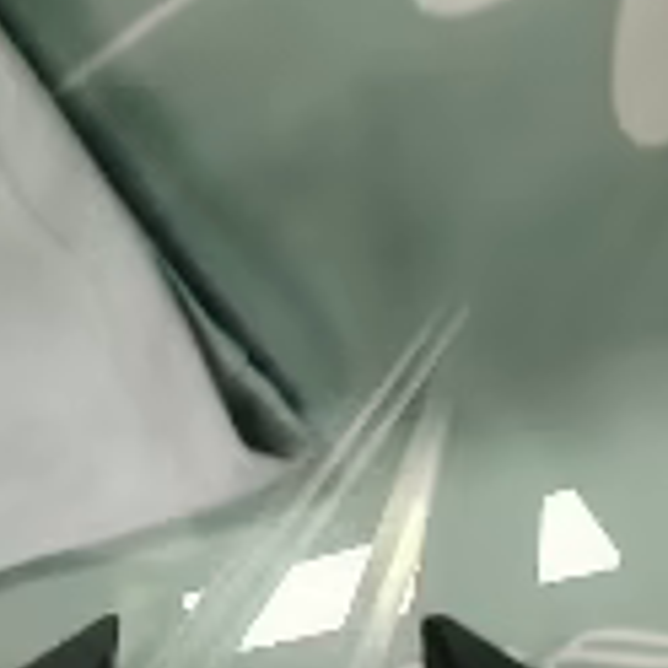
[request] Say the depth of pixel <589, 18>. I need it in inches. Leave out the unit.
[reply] 6.3
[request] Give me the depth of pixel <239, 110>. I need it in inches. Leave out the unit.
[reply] 7.3
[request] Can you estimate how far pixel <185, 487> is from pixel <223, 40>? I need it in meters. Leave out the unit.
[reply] 0.092
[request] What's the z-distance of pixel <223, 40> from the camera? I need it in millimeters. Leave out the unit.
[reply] 181
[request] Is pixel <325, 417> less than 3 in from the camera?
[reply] no
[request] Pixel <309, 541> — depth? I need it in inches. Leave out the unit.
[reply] 9.1
